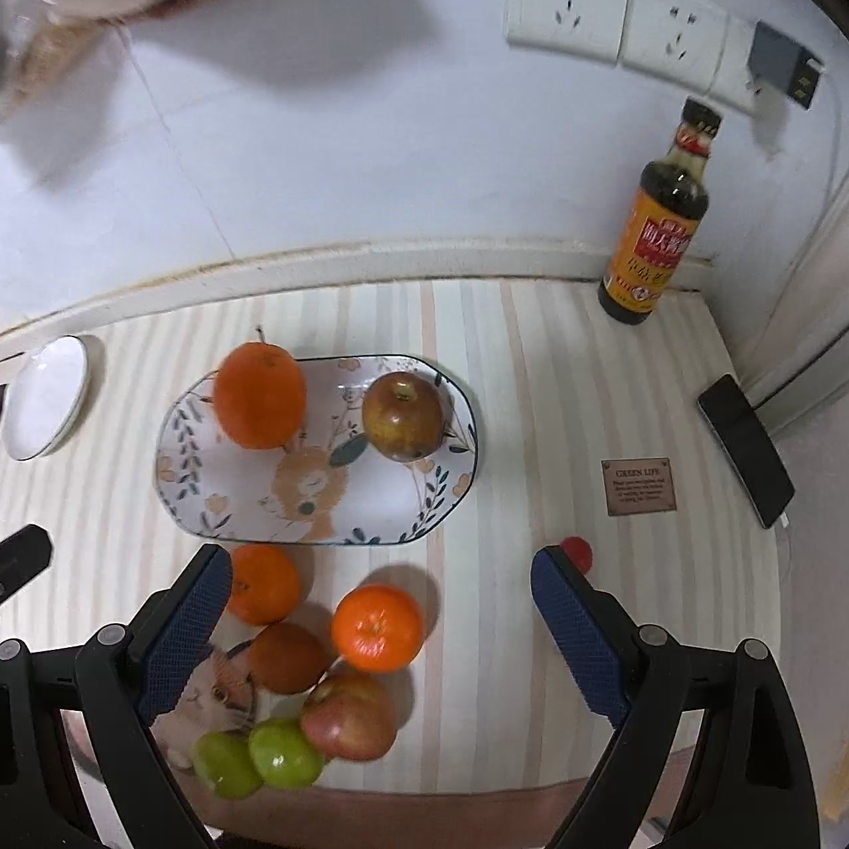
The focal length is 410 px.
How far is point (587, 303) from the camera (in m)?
0.377
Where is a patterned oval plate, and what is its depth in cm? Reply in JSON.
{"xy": [224, 464], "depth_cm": 34.5}
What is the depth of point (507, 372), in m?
0.356
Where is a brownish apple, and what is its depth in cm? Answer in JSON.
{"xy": [401, 416], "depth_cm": 28.3}
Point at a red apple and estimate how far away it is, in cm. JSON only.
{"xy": [350, 717], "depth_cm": 21.5}
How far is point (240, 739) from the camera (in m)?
0.248
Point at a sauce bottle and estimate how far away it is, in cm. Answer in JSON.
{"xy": [652, 239], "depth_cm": 26.0}
